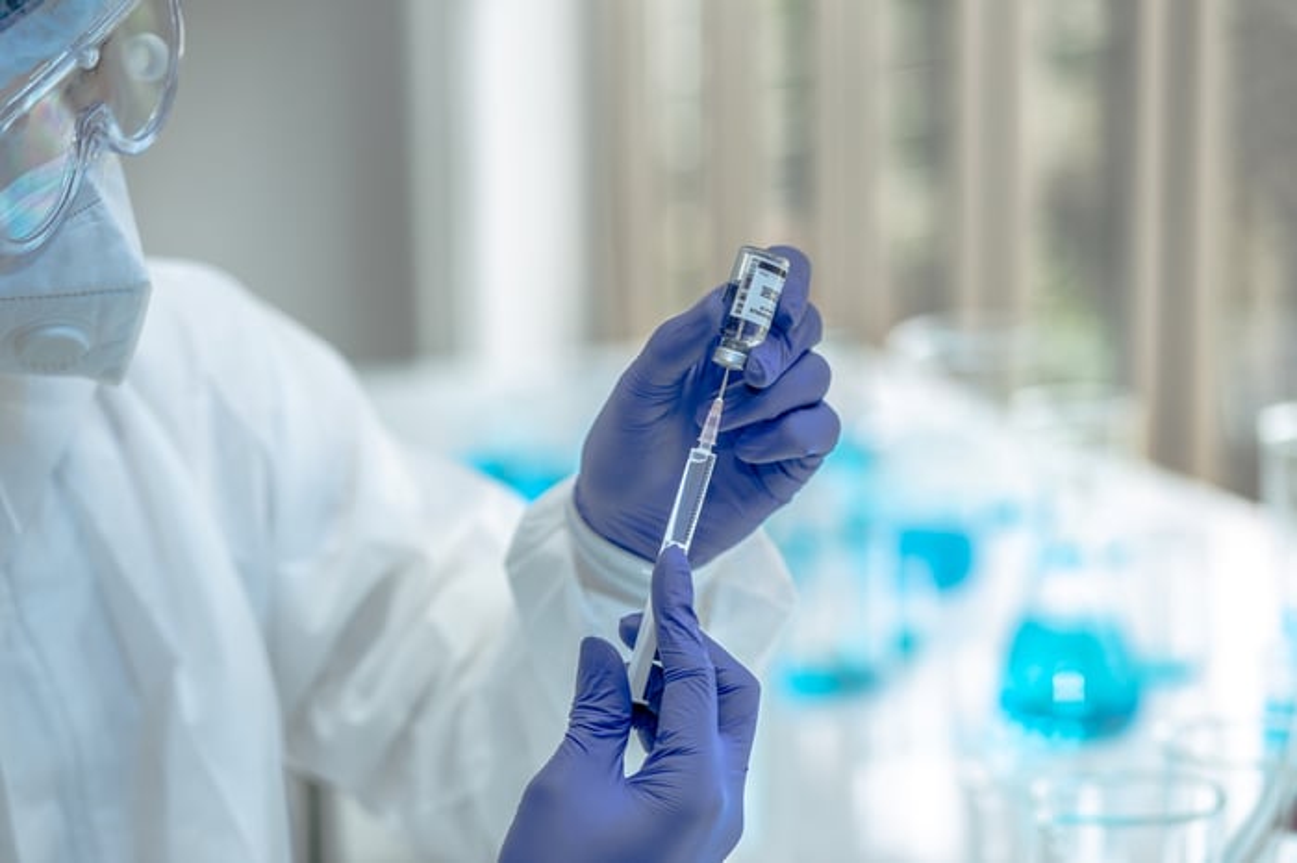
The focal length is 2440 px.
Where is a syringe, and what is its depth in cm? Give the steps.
Location: (679, 536)
Edge pixels: (634, 699), (727, 369)
Apparent span = √((727 - 634)² + (699 - 369)²) = 343 px
Actual span ≈ 11.1 cm
Depth = focal length · actual span / apparent span = 2440 · 11.1 / 343 = 79.0 cm
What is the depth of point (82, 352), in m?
0.833
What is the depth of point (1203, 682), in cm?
106.4
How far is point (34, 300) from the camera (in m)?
0.818
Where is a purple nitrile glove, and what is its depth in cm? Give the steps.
Location: (679, 410)
Edge pixels: (597, 532), (819, 317)
Apparent span = √((819 - 597)² + (532 - 317)²) = 309 px
Actual span ≈ 10.5 cm
Depth = focal length · actual span / apparent span = 2440 · 10.5 / 309 = 82.9 cm
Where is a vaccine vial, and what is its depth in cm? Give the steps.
Location: (749, 304)
Edge pixels: (729, 367), (766, 250)
Apparent span = √((766 - 729)² + (367 - 250)²) = 123 px
Actual span ≈ 3.9 cm
Depth = focal length · actual span / apparent span = 2440 · 3.9 / 123 = 77.4 cm
